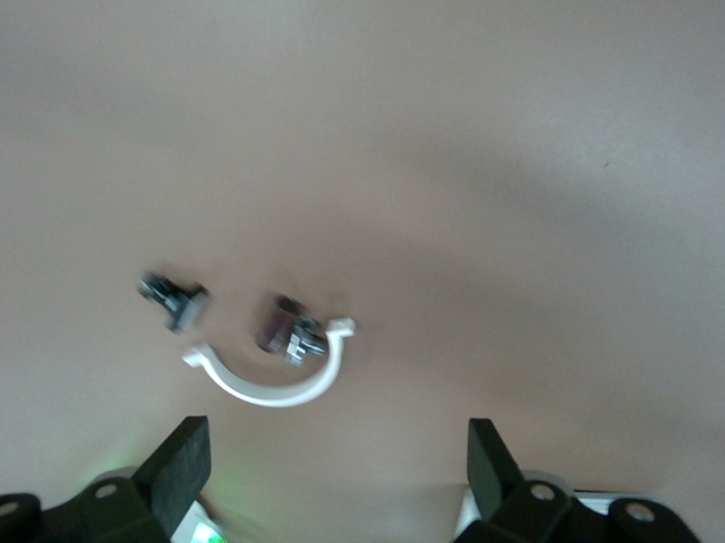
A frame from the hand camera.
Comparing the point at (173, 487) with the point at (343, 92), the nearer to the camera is the point at (173, 487).
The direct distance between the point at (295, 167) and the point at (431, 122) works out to 0.136 metres.
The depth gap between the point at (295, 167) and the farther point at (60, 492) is 0.210 metres.
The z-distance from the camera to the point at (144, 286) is 0.470 metres.
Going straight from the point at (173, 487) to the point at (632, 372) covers 0.564 metres.
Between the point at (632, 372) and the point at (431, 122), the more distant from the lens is the point at (632, 372).
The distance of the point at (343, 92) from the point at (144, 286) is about 0.291 metres.
